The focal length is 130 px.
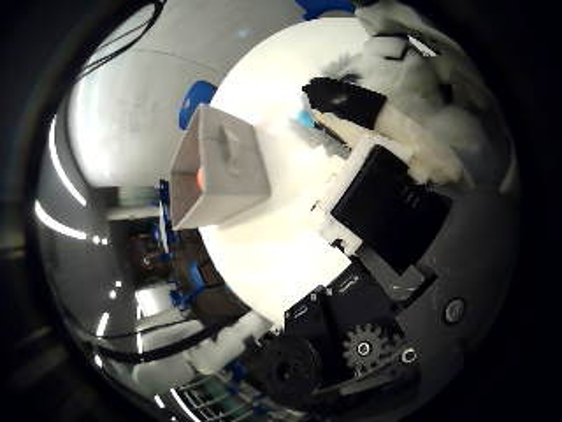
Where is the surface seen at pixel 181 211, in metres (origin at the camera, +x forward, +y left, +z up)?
(0.407, 0.348, -0.013)

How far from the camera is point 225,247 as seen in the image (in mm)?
452

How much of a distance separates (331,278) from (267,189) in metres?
0.234

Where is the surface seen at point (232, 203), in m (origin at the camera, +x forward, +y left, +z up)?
(0.266, 0.096, 0.011)

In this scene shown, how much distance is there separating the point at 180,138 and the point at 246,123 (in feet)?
9.304

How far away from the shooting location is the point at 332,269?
22.8 centimetres

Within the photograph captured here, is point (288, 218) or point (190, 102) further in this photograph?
point (190, 102)

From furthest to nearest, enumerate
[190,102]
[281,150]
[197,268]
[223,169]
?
[197,268]
[190,102]
[281,150]
[223,169]

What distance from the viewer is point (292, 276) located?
0.285 metres

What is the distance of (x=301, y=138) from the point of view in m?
0.257

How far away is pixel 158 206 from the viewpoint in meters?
4.275

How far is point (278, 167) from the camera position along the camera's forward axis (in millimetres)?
296

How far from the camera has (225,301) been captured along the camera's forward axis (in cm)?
217.0

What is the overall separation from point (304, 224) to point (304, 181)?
0.279 ft

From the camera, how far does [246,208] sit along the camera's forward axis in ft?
1.159

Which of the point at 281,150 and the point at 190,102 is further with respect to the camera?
the point at 190,102

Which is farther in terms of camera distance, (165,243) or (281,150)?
(165,243)

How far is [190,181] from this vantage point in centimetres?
46.1

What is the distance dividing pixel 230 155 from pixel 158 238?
3787mm

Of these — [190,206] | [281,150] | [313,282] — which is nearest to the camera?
[313,282]

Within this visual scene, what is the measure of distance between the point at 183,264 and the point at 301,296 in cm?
538.9

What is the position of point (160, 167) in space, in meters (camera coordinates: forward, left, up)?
(2.590, 3.061, 1.046)

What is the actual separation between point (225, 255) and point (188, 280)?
16.488 ft
